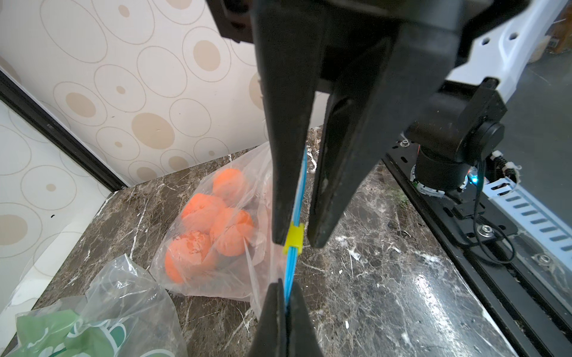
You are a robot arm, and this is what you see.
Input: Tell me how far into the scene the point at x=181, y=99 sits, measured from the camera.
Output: roughly 50 centimeters
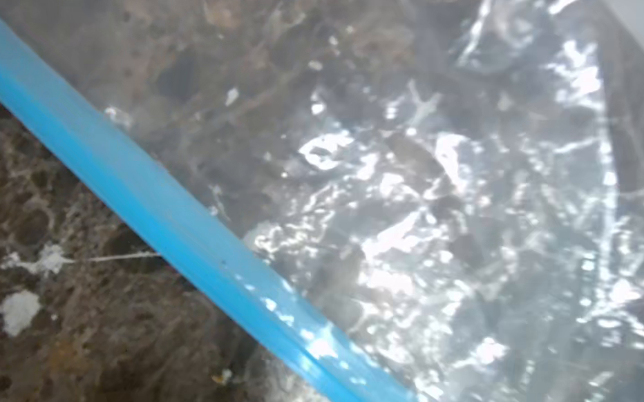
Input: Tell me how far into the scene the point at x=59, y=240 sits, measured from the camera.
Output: roughly 10 centimeters
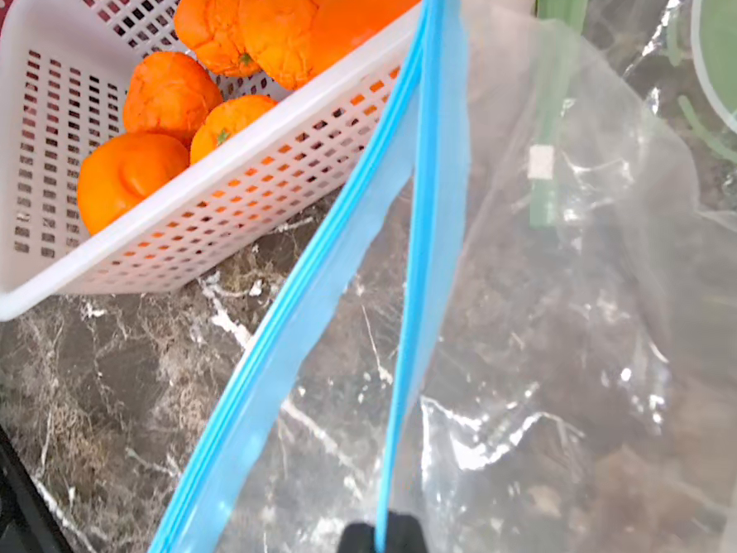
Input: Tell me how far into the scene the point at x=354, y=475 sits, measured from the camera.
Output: roughly 28 centimeters
